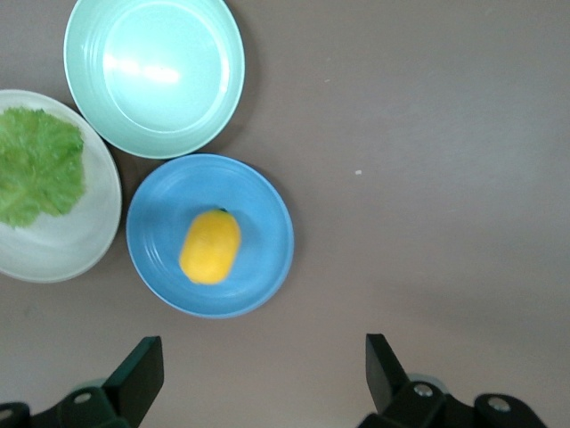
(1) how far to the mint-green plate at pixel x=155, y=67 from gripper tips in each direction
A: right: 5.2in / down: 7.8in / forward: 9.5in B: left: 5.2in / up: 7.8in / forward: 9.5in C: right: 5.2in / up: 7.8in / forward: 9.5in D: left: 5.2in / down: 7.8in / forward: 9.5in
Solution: B
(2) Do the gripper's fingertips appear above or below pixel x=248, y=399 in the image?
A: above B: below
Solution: A
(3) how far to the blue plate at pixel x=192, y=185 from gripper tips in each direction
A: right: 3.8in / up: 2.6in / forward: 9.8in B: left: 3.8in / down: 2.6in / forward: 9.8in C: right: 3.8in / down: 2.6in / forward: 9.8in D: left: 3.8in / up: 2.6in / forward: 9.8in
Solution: D
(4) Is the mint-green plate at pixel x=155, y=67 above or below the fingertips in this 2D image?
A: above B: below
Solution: A
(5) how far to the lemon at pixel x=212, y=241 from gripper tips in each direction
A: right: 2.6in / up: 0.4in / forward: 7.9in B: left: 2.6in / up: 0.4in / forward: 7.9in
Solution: B
